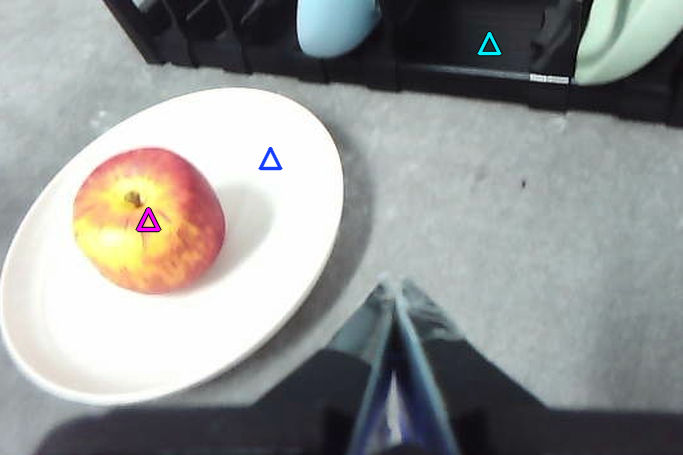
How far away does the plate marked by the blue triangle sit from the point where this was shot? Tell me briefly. Its depth is about 36.1 cm.
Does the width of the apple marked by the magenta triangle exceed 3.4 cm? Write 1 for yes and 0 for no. 1
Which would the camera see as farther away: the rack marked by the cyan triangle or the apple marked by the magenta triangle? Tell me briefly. The rack lies farther out.
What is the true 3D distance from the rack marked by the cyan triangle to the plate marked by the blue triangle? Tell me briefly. 16.3 cm
